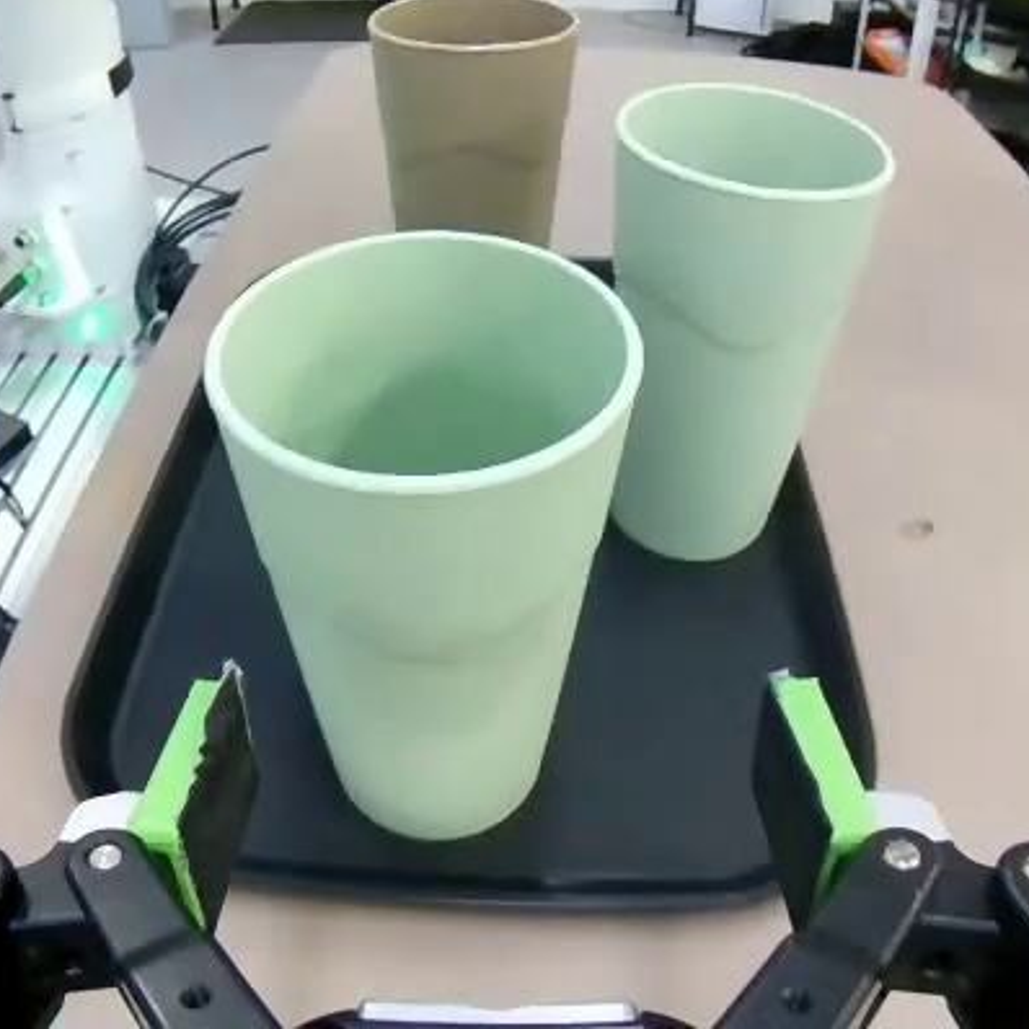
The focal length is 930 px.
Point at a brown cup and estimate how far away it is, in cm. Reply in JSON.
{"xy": [474, 71], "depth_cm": 32.9}
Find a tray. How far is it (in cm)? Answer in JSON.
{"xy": [637, 820], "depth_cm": 26.9}
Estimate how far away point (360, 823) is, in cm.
26.9
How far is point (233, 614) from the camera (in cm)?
32.8
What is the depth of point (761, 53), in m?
3.193
